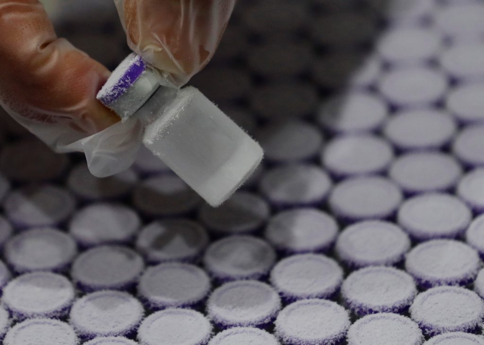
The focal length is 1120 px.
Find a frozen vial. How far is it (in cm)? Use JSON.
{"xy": [239, 259], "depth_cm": 24.4}
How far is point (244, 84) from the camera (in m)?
0.30
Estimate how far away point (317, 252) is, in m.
0.25
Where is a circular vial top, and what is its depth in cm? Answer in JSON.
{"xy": [174, 286], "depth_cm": 23.8}
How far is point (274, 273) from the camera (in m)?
0.24
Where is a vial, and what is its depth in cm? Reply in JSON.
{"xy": [183, 130], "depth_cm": 21.6}
